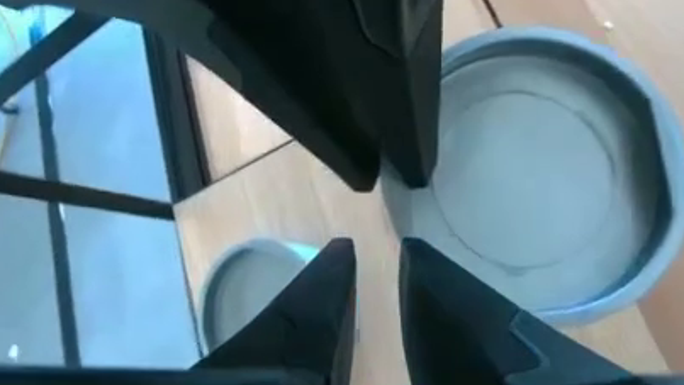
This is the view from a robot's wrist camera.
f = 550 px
**What's the 3D distance the point at column 627, row 295 to the point at column 496, row 87 (centimeters)?**
~5.2 cm

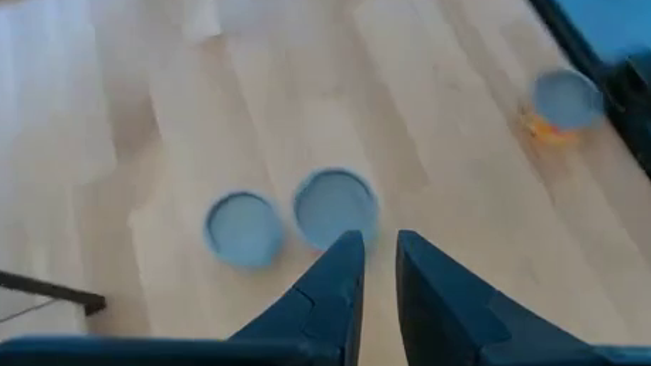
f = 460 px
**What's the 3D distance the point at column 61, row 253 to the point at column 634, row 209 (centimeters)?**
~53.2 cm

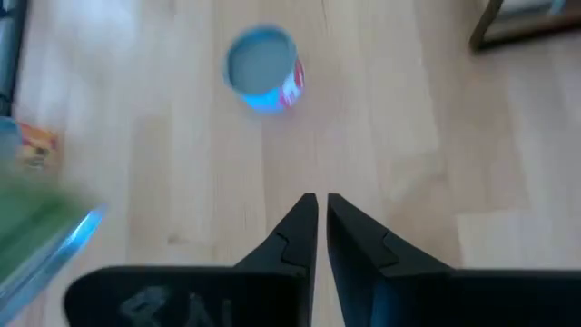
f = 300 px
**What's the 3D distance the point at column 187, row 99 to the point at column 448, row 48 (centimeters)?**
~23.9 cm

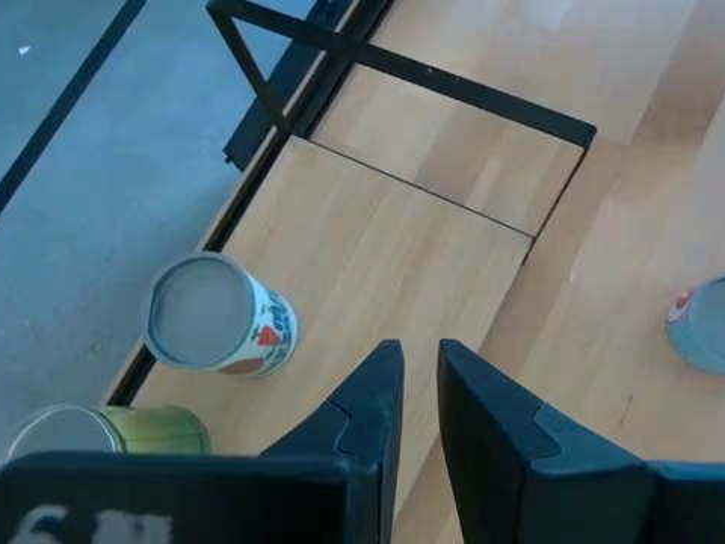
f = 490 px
**What's the 3D distance the point at column 133, row 367 to the point at column 68, row 163 (centimeters)?**
~137.8 cm

